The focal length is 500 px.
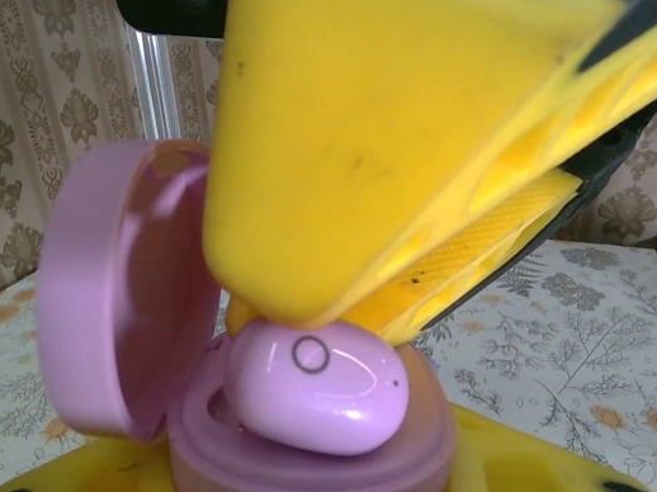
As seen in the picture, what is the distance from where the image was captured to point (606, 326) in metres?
0.461

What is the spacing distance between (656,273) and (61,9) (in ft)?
2.519

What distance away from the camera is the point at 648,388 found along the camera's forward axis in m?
0.385

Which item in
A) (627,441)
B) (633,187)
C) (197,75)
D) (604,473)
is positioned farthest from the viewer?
(197,75)

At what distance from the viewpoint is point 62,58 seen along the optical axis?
0.617 metres

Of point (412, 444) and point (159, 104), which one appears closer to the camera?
point (412, 444)

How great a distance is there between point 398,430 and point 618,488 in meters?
0.027

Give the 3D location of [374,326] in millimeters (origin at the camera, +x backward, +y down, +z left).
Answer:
(-69, 11, -6)

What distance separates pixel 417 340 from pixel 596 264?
26.1 cm

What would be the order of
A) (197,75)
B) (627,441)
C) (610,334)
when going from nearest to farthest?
1. (627,441)
2. (610,334)
3. (197,75)

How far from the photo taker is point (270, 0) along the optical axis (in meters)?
0.042

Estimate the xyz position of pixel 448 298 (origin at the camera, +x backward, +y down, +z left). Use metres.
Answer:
(-0.080, 0.008, -0.019)

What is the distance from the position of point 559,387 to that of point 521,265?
0.205 m

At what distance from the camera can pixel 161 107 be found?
2.534ft

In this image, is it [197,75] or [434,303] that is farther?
[197,75]

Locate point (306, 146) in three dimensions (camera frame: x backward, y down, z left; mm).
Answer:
(-44, -9, 2)

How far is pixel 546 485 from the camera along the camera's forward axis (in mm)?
65

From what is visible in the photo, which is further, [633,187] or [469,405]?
[633,187]

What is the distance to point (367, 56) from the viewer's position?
41 millimetres

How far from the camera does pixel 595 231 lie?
66.5cm

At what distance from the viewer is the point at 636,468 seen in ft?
1.050

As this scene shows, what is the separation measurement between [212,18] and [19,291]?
1.772ft
